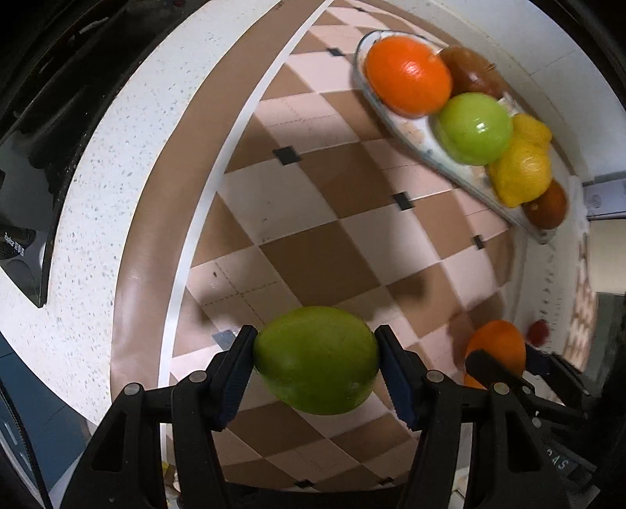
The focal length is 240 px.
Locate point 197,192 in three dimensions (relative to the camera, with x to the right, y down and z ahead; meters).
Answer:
(-0.073, -0.046, 0.133)

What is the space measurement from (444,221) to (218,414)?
18.6cm

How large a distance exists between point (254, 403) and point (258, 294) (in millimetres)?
78

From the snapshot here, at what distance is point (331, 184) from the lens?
14.8 centimetres

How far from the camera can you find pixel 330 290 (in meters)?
0.150

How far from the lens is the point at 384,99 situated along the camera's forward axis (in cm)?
12.1

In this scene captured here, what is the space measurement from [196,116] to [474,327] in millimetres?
280

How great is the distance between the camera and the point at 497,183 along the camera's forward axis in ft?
0.475

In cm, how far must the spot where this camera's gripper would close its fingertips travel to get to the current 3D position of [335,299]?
2.7

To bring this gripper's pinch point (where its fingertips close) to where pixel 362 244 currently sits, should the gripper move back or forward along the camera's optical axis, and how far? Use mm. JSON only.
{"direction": "forward", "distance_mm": 22}

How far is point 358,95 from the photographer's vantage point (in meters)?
0.150

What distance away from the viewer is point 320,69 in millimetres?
145

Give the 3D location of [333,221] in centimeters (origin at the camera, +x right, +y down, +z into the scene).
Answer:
(1.2, -2.8, 14.9)

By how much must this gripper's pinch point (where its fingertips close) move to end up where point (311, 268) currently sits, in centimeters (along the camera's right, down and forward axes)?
(-0.2, -3.3, 1.7)

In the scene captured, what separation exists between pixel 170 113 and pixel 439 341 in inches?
10.69

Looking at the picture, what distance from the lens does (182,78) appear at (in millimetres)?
126

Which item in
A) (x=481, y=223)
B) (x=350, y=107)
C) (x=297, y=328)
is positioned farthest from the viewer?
(x=481, y=223)

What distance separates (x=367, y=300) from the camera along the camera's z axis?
15.4 centimetres

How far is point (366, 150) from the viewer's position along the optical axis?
15.2 centimetres

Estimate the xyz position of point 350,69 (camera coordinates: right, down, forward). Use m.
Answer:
(0.030, -0.164, 0.149)

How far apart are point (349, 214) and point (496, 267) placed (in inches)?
6.04

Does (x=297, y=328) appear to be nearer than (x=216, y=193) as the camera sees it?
Yes

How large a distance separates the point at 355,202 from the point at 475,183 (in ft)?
0.375

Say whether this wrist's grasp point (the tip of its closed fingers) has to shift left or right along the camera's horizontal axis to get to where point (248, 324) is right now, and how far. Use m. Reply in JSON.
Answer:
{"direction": "left", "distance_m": 0.040}

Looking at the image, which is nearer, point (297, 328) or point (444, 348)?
point (297, 328)

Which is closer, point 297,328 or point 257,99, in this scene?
point 297,328

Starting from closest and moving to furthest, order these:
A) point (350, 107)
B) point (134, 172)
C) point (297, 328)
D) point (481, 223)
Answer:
point (297, 328) → point (134, 172) → point (350, 107) → point (481, 223)
